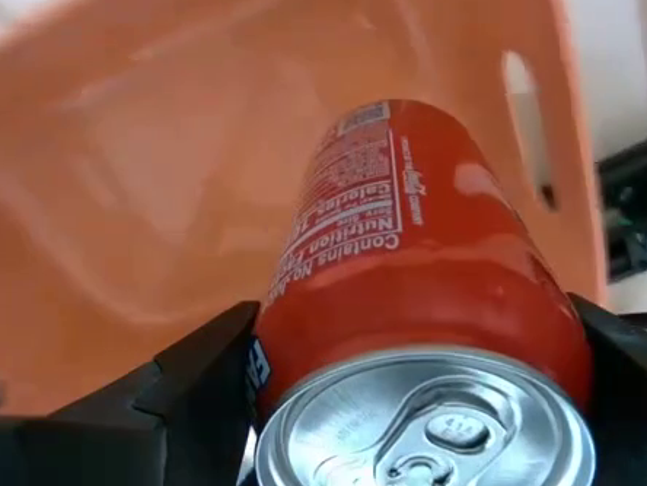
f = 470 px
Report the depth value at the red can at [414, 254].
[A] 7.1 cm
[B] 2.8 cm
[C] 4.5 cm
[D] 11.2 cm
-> [A]
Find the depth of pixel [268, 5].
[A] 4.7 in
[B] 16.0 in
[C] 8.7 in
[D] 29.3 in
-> [C]
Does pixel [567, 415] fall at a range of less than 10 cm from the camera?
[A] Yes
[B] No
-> [A]
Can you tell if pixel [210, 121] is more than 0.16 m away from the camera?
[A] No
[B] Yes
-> [B]
